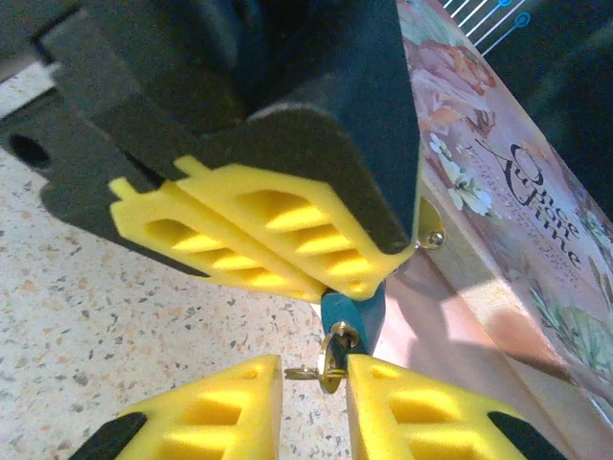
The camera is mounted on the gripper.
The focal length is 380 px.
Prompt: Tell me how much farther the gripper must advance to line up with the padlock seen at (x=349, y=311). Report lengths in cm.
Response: 0.7 centimetres.

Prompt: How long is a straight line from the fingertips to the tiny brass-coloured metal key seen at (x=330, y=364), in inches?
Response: 0.2 inches.

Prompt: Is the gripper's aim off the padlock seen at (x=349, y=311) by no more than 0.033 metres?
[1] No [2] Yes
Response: 2

